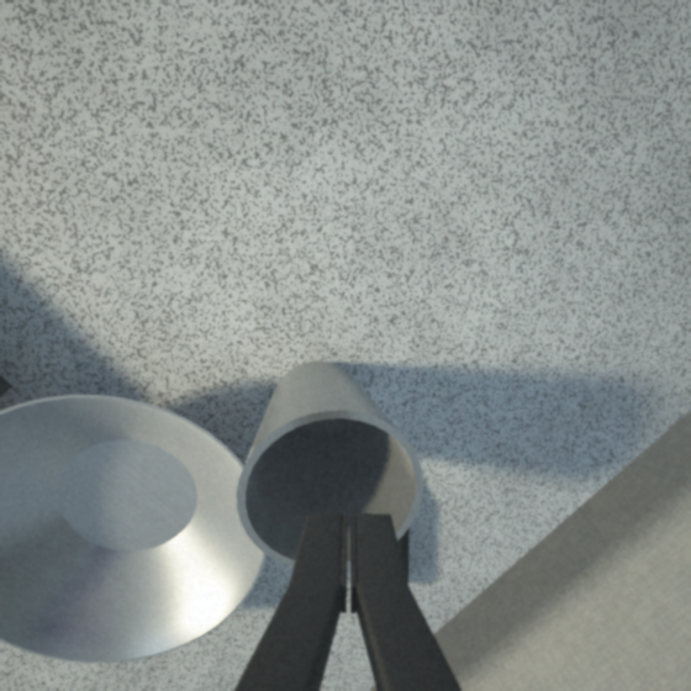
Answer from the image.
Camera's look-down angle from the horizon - 71°
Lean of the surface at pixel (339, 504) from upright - 8°
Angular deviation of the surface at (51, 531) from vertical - 56°
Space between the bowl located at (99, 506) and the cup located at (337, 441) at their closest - 1.0cm
